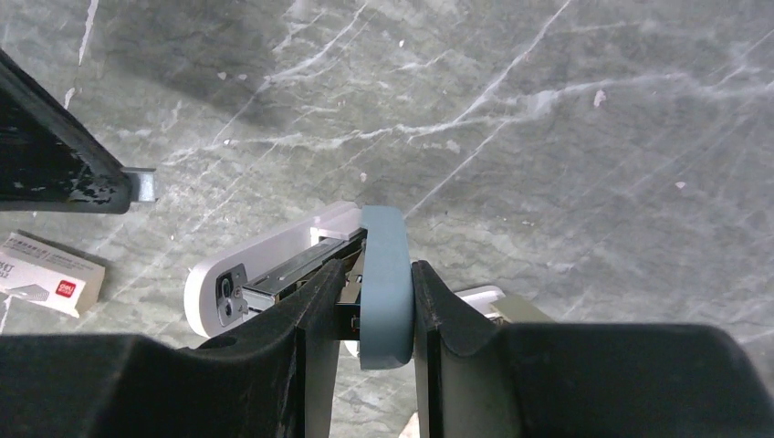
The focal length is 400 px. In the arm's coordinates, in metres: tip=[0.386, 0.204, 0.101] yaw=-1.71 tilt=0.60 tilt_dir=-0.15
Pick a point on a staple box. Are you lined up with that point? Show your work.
Staple box: at (49, 277)
Going straight down, the gripper lands at: (378, 266)
Offset right in the image ≈ -0.190 m
Offset up in the image ≈ -0.036 m
Image right, in the arm's axes = (cos(yaw), sin(yaw)) = (cos(-1.71), sin(-1.71)) = (-0.139, -0.990)
Image up, in the arm's axes = (-sin(yaw), cos(yaw)) = (0.990, -0.139)
Move = offset right · image right + offset up · image up = -0.190 · (-0.139, -0.990) + (-0.036) · (0.990, -0.139) = (-0.009, 0.193) m
Target = tip + move = (0.386, 0.204) + (-0.009, 0.193) = (0.377, 0.397) m
Length of the move = √((-0.009)² + 0.193²) = 0.193 m
Lined up (within 0.02 m)? 0.193 ≥ 0.02, so no
